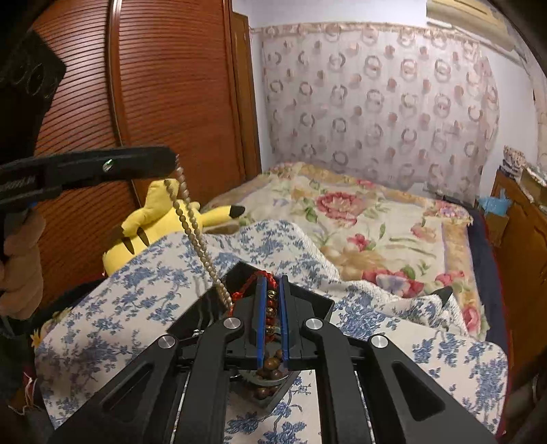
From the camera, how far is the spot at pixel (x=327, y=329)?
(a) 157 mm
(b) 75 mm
(b)
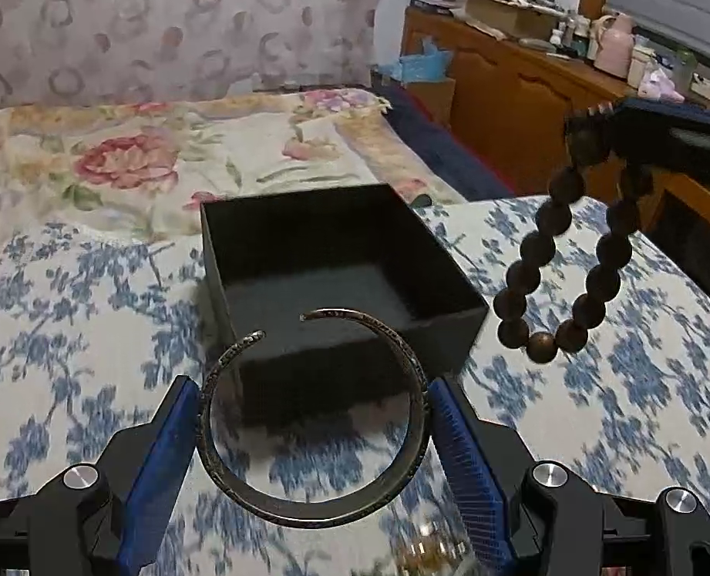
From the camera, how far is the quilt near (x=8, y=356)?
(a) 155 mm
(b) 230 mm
(b)
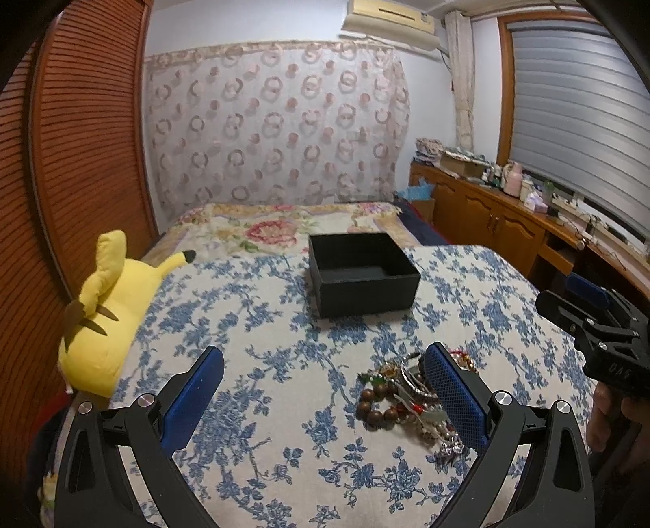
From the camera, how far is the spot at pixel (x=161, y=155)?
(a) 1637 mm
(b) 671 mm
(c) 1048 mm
(a)
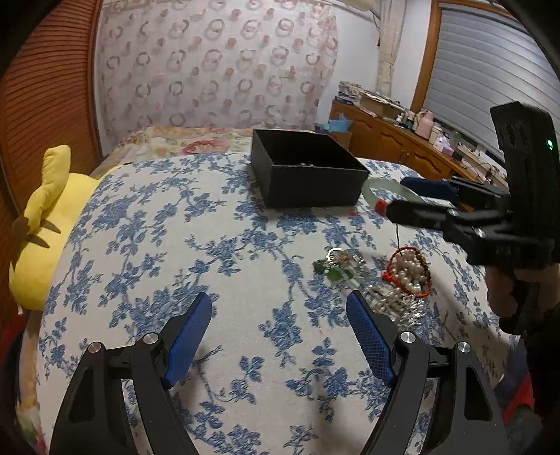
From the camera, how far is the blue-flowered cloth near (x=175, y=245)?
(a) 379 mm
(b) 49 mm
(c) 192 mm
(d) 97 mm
(c)
